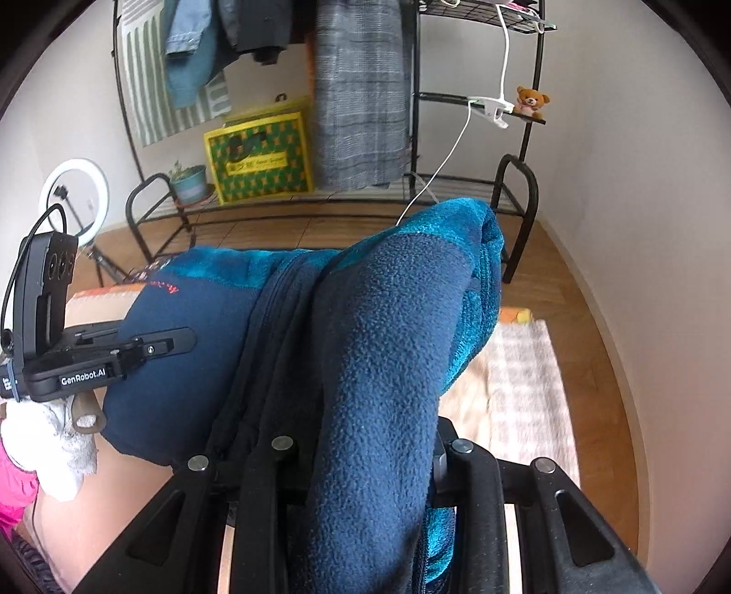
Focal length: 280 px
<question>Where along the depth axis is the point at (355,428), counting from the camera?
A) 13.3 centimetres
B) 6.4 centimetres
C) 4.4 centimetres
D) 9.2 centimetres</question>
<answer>B)</answer>
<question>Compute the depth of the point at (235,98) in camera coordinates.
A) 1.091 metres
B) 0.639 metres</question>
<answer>B)</answer>
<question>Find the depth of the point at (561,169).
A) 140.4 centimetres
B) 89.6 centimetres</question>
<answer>B)</answer>
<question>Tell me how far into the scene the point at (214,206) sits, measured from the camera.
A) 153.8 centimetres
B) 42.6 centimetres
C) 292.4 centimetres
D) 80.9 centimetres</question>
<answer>D)</answer>
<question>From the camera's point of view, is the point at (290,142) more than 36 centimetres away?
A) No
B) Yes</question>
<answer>B)</answer>
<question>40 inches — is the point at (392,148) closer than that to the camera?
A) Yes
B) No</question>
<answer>A)</answer>
